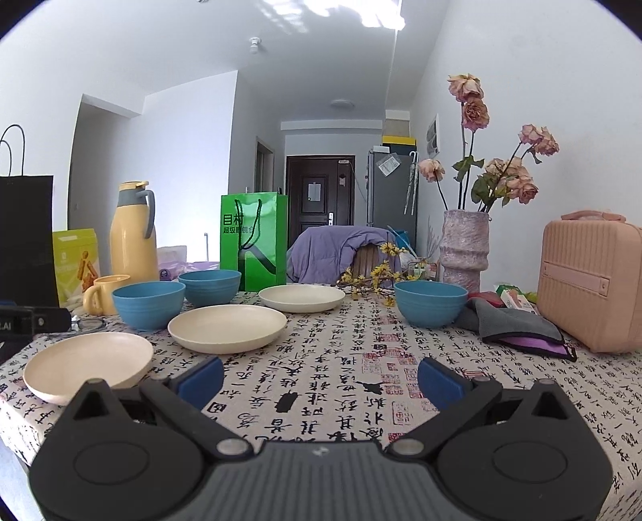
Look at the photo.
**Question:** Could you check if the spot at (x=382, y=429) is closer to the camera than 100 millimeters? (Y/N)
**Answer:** N

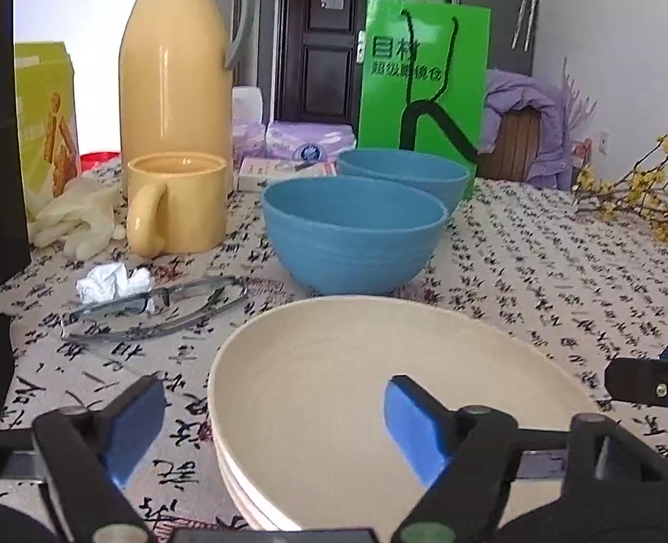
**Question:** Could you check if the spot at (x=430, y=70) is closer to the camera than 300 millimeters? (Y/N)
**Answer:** N

